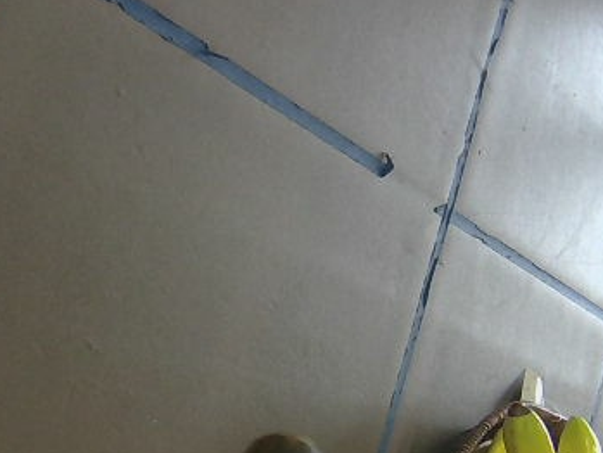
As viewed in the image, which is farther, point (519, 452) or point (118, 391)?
point (519, 452)

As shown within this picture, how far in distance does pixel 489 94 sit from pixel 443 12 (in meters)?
0.091

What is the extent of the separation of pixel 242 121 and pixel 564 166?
1.382 ft

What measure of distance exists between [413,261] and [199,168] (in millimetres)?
225

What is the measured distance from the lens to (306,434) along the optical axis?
1.752ft

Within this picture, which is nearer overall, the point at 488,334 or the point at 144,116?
the point at 144,116

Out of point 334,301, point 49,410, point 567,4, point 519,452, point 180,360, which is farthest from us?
point 567,4

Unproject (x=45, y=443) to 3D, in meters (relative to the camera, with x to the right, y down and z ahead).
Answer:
(-0.126, 0.107, 0.380)

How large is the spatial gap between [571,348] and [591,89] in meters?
0.257

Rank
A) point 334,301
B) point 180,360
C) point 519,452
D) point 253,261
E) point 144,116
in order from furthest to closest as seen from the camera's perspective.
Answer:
point 519,452 > point 334,301 > point 253,261 > point 180,360 > point 144,116

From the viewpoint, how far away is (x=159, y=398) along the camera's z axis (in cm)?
43.4

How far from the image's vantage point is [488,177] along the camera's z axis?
0.675 m

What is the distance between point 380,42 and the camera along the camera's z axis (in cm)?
54.9

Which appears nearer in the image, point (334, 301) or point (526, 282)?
point (334, 301)

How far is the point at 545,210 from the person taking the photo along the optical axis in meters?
0.760

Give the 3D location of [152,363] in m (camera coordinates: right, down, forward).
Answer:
(-0.080, 0.074, 0.427)

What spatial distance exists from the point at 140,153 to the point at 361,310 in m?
0.222

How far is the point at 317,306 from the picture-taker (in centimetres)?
52.8

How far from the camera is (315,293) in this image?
525 millimetres

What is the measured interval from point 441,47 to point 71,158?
0.321 m

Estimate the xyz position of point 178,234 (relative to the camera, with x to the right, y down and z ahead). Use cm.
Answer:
(-6.6, 0.4, 43.3)

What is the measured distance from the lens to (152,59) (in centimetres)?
40.9

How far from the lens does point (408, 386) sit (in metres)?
0.620
